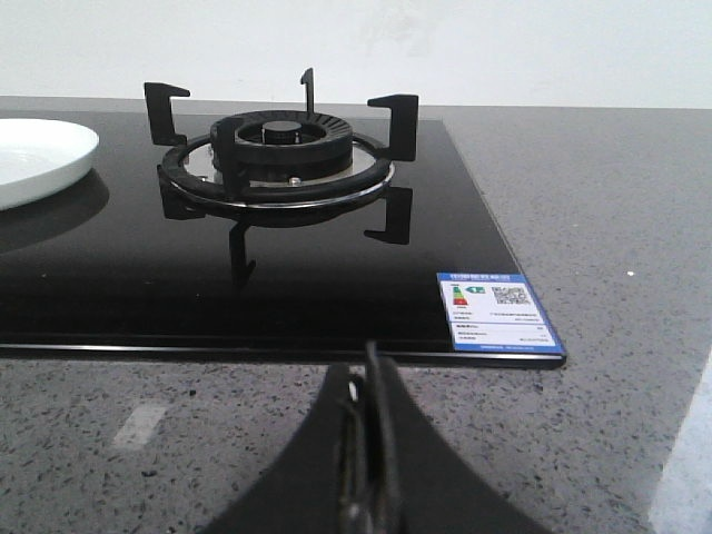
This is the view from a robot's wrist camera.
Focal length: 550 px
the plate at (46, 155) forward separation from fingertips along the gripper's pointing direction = 13.6 in
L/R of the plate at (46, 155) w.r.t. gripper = left
